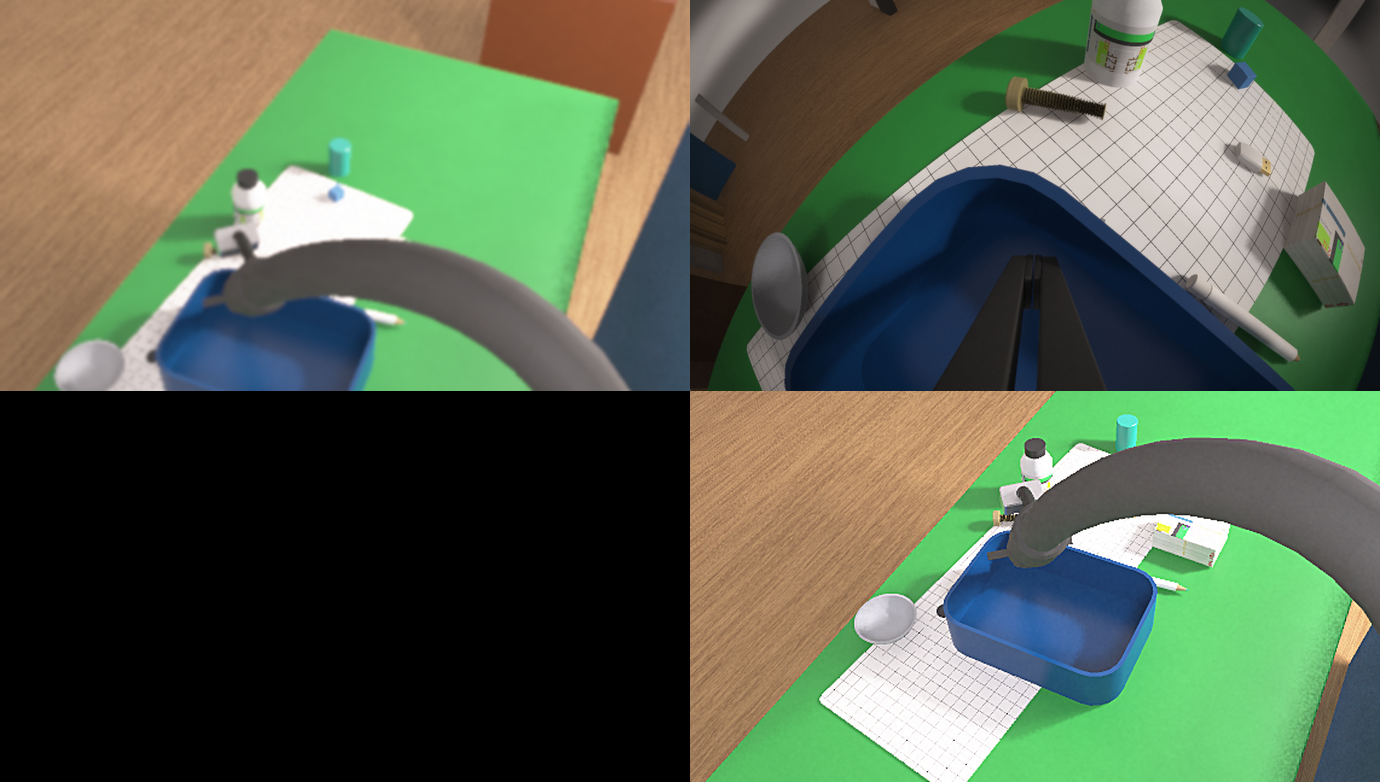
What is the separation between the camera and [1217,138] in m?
0.16

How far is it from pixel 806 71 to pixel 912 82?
140.9 centimetres

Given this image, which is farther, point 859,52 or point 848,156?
point 859,52

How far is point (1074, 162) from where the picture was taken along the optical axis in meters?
0.16

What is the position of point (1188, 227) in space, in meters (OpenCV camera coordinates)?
(0.092, 0.019, 0.139)

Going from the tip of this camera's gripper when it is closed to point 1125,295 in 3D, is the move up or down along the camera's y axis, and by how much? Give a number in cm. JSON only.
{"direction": "down", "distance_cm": 2.0}

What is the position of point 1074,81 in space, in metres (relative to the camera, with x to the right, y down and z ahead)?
(0.030, -0.085, 0.180)

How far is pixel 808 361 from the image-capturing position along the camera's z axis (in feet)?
0.23

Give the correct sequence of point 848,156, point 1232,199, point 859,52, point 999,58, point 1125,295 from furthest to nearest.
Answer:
1. point 859,52
2. point 999,58
3. point 848,156
4. point 1232,199
5. point 1125,295

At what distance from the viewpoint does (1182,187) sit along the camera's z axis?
14.8 centimetres

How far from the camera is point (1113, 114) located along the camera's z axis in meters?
0.17

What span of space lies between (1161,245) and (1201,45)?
217 mm

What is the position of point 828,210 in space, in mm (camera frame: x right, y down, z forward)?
(-155, 11, 154)

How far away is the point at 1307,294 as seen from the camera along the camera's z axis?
11.4cm

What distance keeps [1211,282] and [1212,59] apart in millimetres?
209

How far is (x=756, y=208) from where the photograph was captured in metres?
1.06

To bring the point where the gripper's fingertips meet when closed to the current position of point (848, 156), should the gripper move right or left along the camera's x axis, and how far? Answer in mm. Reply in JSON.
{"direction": "left", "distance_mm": 146}

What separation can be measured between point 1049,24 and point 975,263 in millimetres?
217

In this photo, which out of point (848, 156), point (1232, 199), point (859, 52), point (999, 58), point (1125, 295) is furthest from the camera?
point (859, 52)

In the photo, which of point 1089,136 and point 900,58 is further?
point 900,58

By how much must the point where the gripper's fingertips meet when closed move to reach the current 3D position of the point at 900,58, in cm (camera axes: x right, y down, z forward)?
(-87.1, -91.1, 128.3)

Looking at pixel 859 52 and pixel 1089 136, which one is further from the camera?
pixel 859 52

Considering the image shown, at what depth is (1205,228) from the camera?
138 mm

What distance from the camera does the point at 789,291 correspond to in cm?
12.6

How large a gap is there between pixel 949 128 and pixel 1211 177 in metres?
0.18

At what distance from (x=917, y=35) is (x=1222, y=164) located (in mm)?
1963

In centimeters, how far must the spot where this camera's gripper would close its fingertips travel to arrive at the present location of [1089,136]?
9.8
